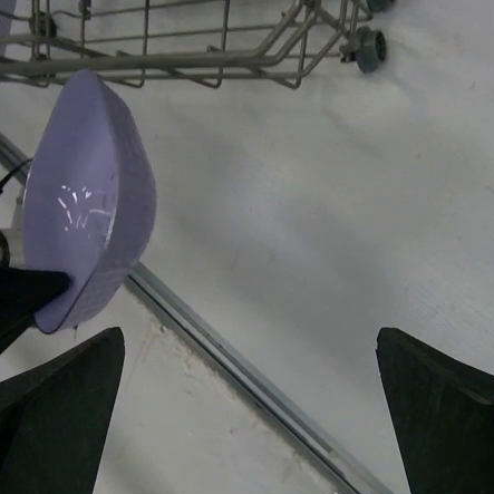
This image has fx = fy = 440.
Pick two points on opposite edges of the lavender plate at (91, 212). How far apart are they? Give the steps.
True size ≈ 14.9 cm
Edges: (87, 70), (87, 319)
Apparent size = 319 - 70 = 249 px
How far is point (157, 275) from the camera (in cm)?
54.0
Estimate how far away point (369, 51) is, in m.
0.35
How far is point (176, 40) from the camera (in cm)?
48.0
